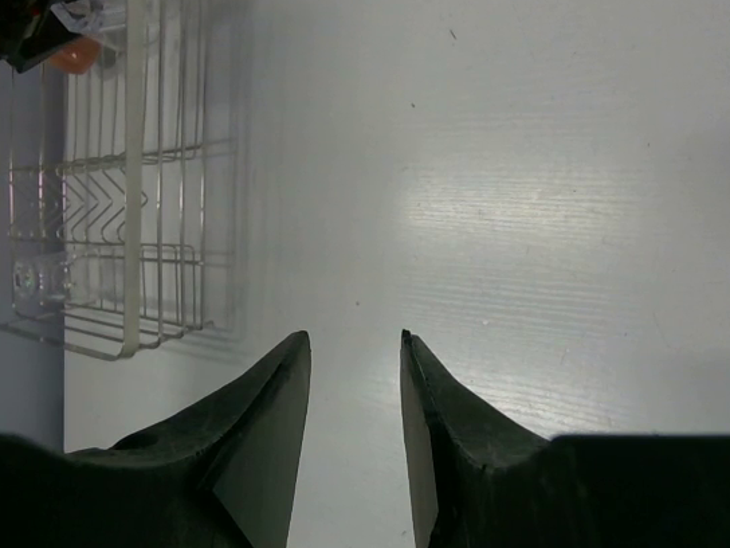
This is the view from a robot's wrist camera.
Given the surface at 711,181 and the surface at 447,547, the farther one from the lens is the surface at 711,181.
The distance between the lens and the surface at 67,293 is 69 cm.
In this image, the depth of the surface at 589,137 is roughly 32 cm.
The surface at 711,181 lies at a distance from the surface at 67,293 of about 72 cm.
